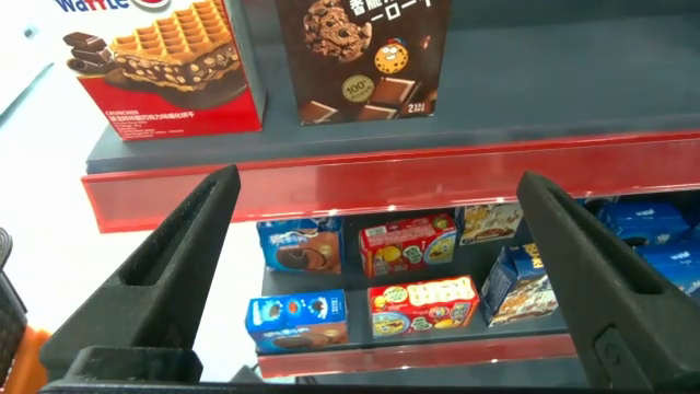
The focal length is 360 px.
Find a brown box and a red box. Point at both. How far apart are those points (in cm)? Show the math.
Brown box: at (365, 44), depth ≈ 19.9 cm
Red box: at (405, 245), depth ≈ 54.5 cm
Gap in the image plane ≈ 17.2 cm
Depth gap = 54.5 − 19.9 = 34.6 cm
Total distance = √(gap in the image plane² + depth gap²) = √(17.2² + 34.6²) = 38.6 cm
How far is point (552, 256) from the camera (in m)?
0.104
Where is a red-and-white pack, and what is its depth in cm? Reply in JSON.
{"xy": [159, 60], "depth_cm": 19.8}
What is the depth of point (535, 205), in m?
0.114
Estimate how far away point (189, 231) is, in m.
0.093
